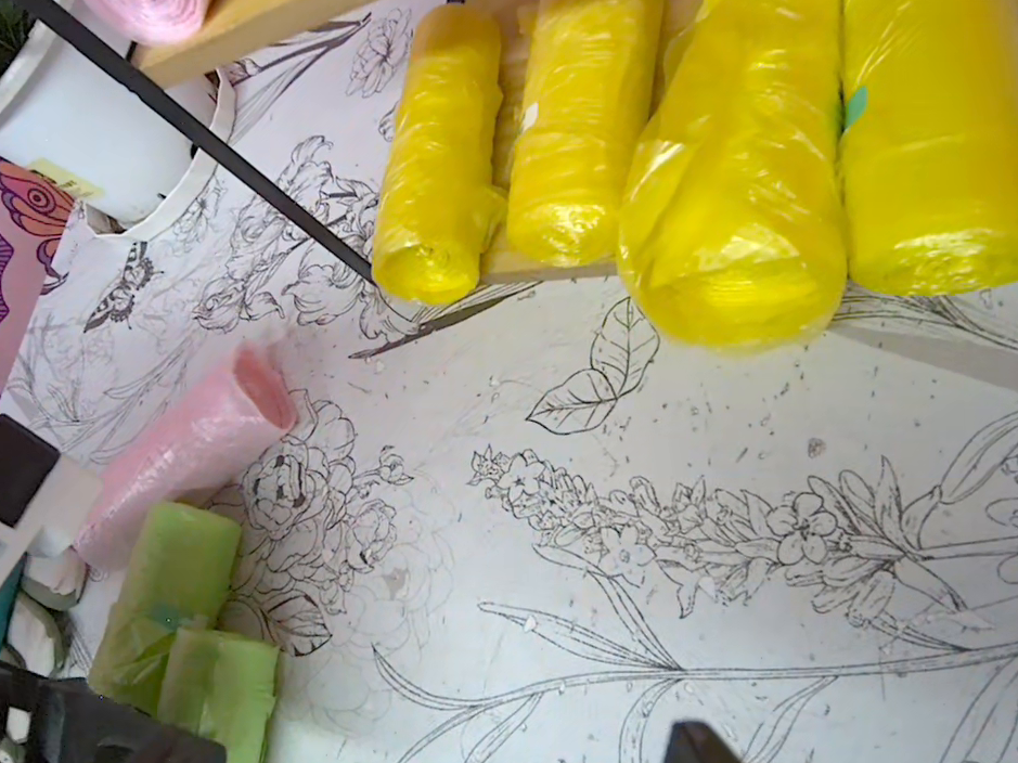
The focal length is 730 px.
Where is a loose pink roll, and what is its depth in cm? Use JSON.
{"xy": [189, 447], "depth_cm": 38.2}
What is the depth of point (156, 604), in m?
0.347
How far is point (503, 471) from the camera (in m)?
0.318
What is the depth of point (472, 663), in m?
0.294
